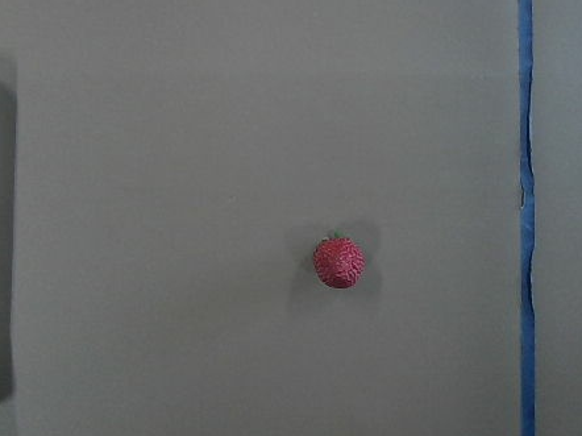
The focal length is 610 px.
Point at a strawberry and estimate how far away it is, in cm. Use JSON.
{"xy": [337, 258], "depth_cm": 36.2}
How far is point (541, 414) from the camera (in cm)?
40.3
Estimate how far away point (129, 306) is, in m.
0.377
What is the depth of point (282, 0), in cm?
38.7
